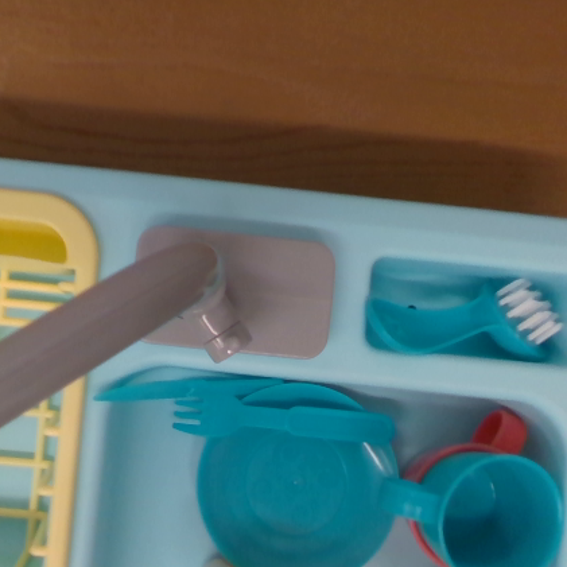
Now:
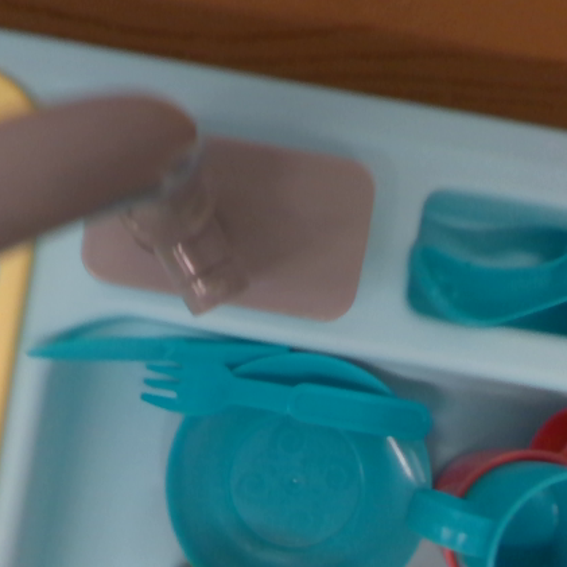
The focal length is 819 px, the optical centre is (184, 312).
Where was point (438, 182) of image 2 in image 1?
[380, 253]
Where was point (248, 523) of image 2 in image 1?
[262, 517]
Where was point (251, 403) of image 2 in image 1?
[257, 424]
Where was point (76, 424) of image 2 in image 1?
[124, 451]
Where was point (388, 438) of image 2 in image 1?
[363, 443]
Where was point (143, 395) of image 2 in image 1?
[174, 424]
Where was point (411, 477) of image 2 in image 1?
[382, 471]
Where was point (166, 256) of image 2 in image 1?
[193, 323]
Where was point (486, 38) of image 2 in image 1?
[415, 129]
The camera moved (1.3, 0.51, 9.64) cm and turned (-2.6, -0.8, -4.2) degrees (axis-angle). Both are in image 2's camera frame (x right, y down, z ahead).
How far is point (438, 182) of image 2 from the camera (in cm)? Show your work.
Match in image 1: (380, 253)
Lens distortion: small
With the camera's turn undone = (380, 253) rotated by (2.6, 0.8, 4.2) degrees = (398, 230)
Disparity in y = 230 - 182 = 48 px
Pixels from centre = 230 - 312 = -82 px
Depth = (focal length × move down - pixels from centre × move ahead) / disparity = (819 × 0.51 - (-82) × 9.64) / 48 = (417.69 - (-790.48)) / 48 = 1208.17 / 48 = 25.2 cm
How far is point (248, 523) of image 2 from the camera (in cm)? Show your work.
Match in image 1: (262, 517)
Lens distortion: small
With the camera's turn undone = (262, 517) rotated by (2.6, 0.8, 4.2) degrees = (259, 484)
Disparity in y = 484 - 523 = -39 px
Pixels from centre = 484 - 312 = 172 px
Depth = (focal length × move down - pixels from centre × move ahead) / disparity = (819 × 0.51 - 172 × 9.64) / (-39) = (417.69 - 1658.08) / (-39) = -1240.39 / (-39) = 31.8 cm
